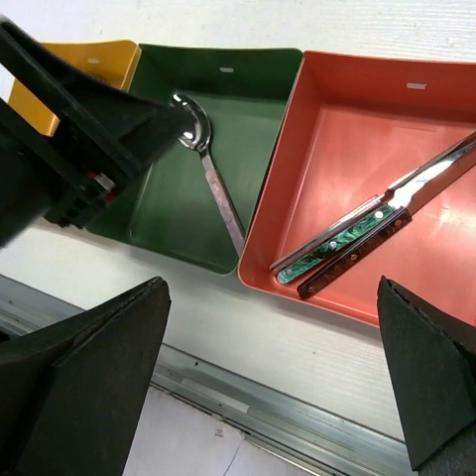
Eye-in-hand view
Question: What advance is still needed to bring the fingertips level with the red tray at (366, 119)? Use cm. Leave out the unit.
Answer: 23.3

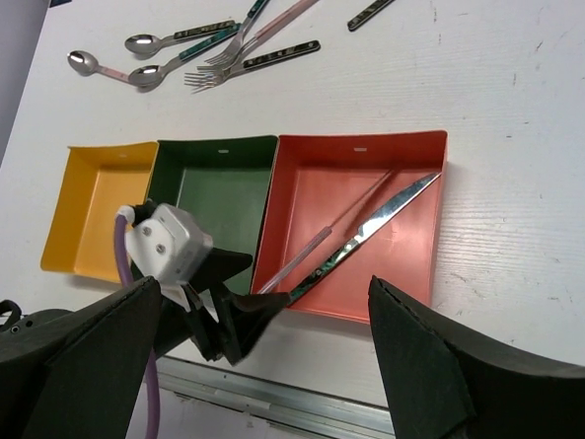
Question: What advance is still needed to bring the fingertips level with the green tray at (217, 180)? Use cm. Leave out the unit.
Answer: 33.6

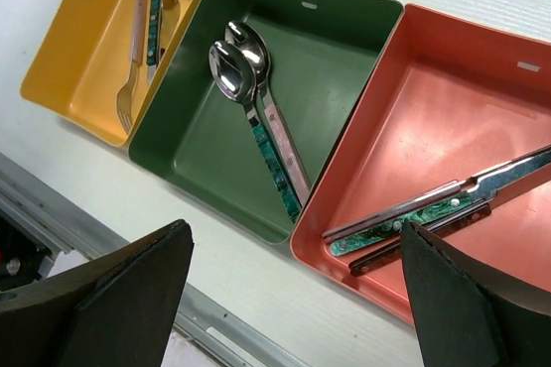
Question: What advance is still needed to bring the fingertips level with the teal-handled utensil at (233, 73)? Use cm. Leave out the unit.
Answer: 23.3

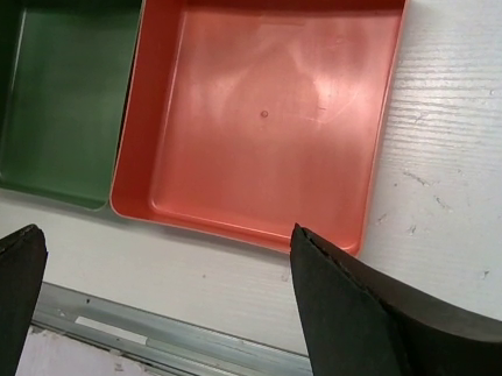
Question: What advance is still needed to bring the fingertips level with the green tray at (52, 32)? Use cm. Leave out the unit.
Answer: 32.4

